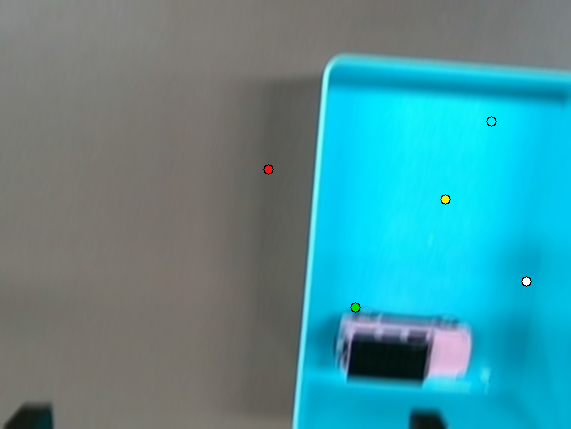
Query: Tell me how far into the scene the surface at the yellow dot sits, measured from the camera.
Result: 57.1 cm
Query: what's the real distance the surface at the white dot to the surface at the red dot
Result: 27.0 cm
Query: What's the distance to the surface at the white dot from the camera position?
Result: 58.5 cm
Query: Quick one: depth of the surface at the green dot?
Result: 59.0 cm
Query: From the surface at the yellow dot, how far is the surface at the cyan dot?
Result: 8.3 cm
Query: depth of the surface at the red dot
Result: 56.4 cm
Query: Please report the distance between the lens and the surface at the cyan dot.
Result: 55.8 cm
